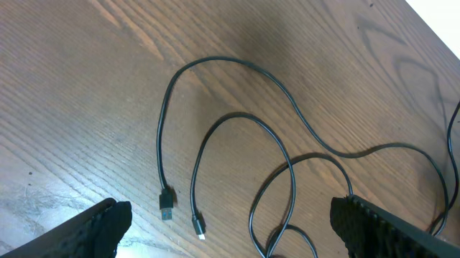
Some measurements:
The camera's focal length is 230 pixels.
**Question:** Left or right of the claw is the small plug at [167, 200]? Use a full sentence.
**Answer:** In this image, the small plug at [167, 200] sits on the gripper's left.

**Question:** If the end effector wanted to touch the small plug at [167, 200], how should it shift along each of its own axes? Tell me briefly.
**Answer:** It's 3.1 inches left, 5.1 inches down and 5.7 inches forward.

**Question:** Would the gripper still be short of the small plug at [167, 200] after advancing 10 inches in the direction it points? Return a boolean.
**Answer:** False

